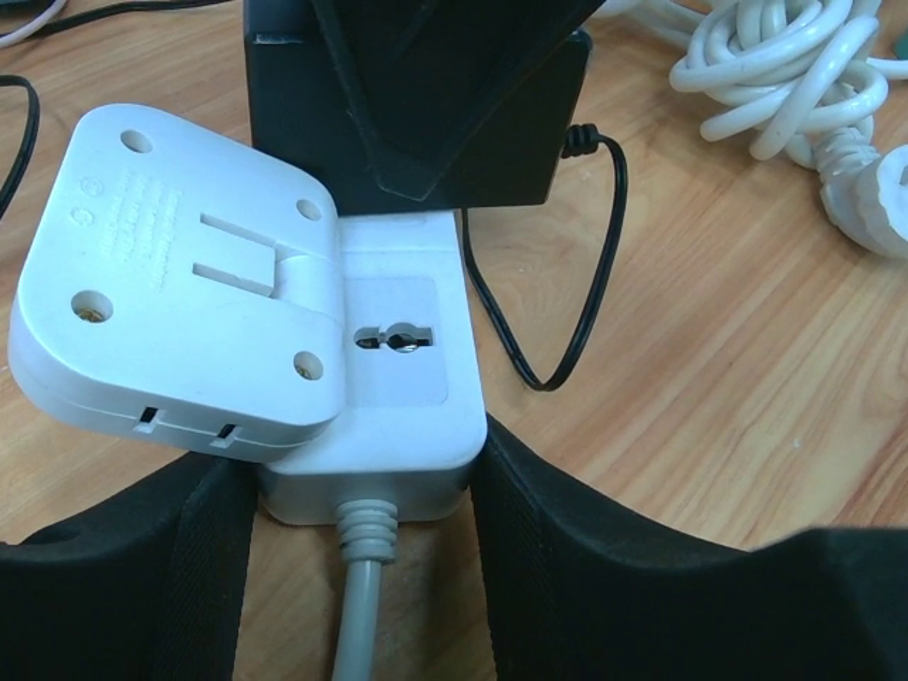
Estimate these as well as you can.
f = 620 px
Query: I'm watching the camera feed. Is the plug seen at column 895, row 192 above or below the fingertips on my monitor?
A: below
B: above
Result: B
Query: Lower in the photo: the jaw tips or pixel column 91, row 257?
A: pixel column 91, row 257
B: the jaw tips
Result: B
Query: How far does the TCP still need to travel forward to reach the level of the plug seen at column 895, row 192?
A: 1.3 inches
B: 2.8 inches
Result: B
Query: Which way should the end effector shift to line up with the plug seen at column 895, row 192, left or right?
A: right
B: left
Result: A
